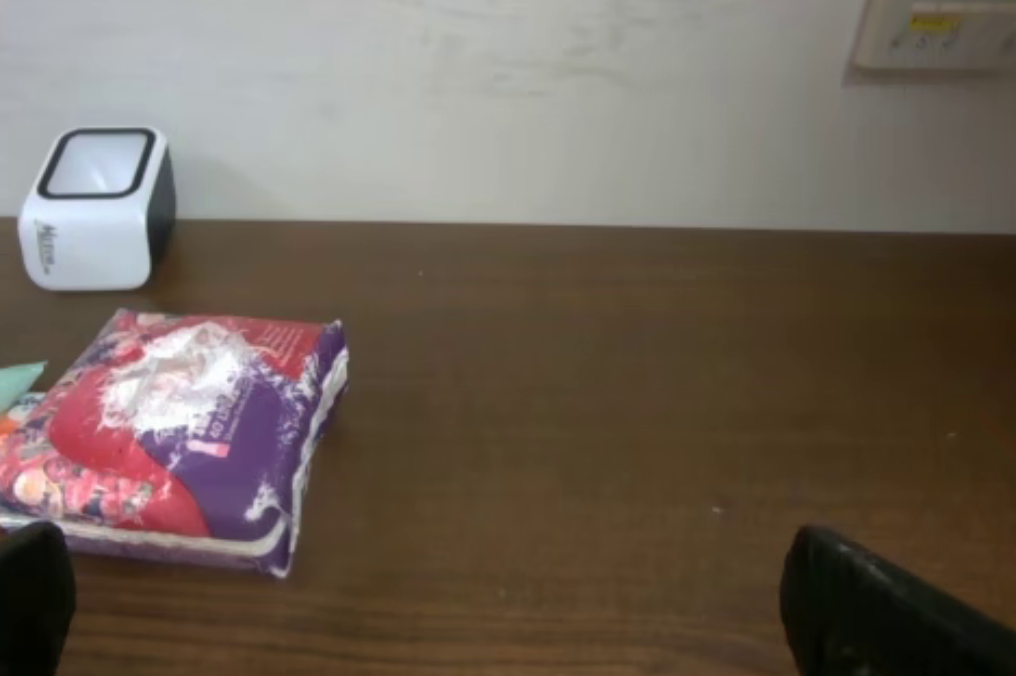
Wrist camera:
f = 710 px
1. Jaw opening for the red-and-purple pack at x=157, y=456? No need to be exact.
0.12 m
